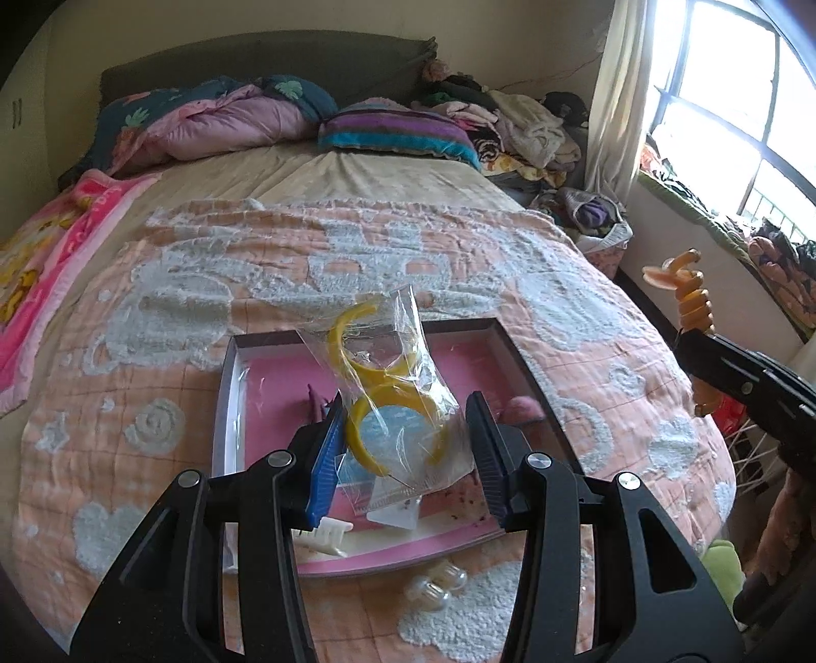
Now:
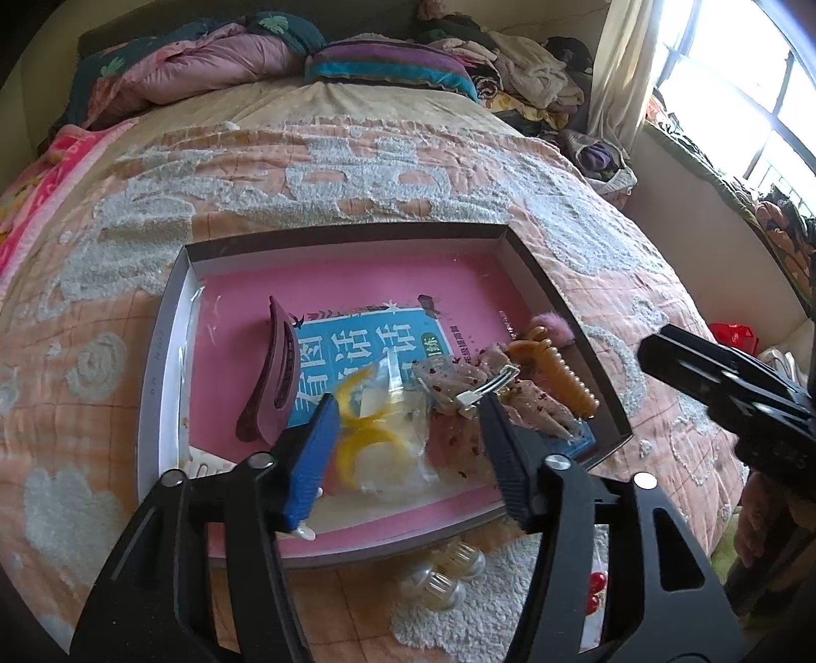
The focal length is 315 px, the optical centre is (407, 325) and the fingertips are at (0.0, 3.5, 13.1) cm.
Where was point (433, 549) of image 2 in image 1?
[429, 567]
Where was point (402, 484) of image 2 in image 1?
[408, 523]
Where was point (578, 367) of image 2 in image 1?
[546, 436]
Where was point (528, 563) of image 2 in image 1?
[504, 585]
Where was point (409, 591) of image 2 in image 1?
[411, 596]
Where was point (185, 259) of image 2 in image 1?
[233, 345]
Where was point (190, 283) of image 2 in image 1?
[238, 365]
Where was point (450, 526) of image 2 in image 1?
[442, 551]
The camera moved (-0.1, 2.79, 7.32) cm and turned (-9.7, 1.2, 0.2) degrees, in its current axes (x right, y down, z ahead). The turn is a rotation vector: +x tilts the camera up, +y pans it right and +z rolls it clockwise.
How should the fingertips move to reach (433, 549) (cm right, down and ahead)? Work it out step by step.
In image 1: (429, 567)
Lens distortion: too large to triangulate
Depth by eye ≈ 12.9 cm
Right of the camera ≈ 1.3 cm
Down from the camera ≈ 11.3 cm
From the fingertips = (right, down, depth) - fingertips = (1.3, 11.3, 12.9) - (0.0, 3.5, 13.1) = (1.3, 7.8, -0.2) cm
Between the fingers? no
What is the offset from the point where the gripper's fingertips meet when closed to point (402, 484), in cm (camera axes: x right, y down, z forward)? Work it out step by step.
In image 1: (408, 523)
Lens distortion: too large to triangulate
Depth by eye ≈ 16.1 cm
Right of the camera ≈ -0.3 cm
Down from the camera ≈ 9.0 cm
From the fingertips = (right, down, depth) - fingertips = (-0.3, 9.0, 16.1) - (0.0, 3.5, 13.1) = (-0.3, 5.5, 3.0) cm
Between the fingers? no
